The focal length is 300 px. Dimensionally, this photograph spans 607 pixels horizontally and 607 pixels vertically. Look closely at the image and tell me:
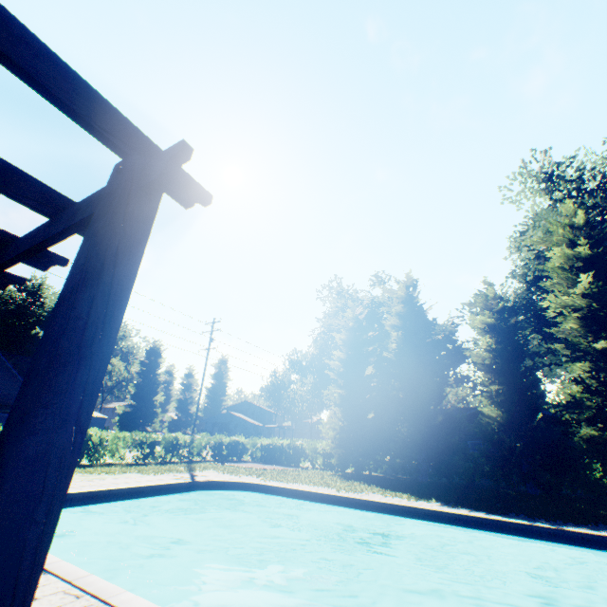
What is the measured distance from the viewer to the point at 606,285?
1670cm

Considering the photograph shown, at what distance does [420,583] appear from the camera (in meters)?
9.95

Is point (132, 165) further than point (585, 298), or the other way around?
point (585, 298)

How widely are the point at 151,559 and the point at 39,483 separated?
48.8 feet

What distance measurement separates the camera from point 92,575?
14.2 feet

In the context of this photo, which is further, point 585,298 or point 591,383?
point 585,298

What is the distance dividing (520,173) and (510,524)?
28.4 m

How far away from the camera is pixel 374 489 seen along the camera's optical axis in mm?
13875

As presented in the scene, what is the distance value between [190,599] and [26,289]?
70.4 m

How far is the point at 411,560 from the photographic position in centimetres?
1030

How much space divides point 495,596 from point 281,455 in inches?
720

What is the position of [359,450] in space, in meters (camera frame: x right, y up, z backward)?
(4.02, -10.50, -21.61)

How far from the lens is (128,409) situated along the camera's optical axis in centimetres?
4653

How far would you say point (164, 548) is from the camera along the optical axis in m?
11.9

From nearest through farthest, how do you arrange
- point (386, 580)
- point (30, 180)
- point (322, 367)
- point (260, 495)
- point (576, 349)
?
point (30, 180)
point (386, 580)
point (260, 495)
point (576, 349)
point (322, 367)

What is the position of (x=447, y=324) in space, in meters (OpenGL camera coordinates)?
(19.56, -2.90, -41.31)

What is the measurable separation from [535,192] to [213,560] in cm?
3452

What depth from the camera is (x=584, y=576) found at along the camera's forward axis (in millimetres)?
8328

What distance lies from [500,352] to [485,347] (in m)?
0.86

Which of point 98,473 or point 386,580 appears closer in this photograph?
point 386,580

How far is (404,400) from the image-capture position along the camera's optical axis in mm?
18469

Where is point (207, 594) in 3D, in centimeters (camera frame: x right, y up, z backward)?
(-319, -965, -1007)

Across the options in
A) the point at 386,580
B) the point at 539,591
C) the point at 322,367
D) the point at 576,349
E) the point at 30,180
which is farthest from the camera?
the point at 322,367
